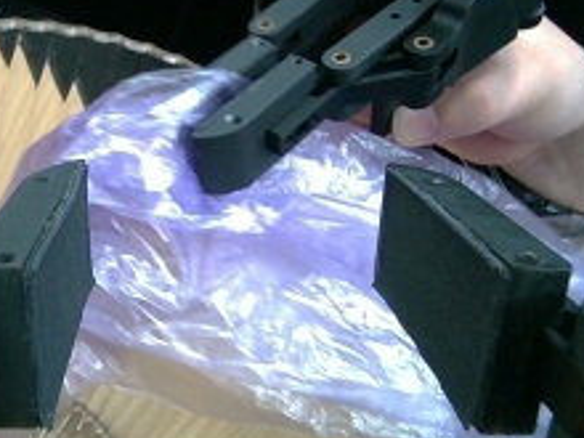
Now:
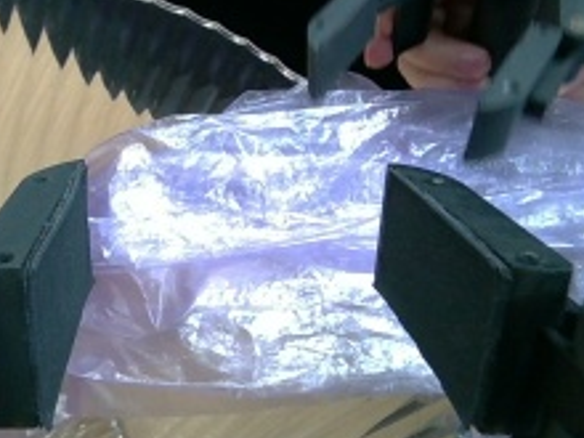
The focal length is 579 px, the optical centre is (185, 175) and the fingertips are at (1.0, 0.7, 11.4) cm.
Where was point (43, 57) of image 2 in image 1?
[45, 94]
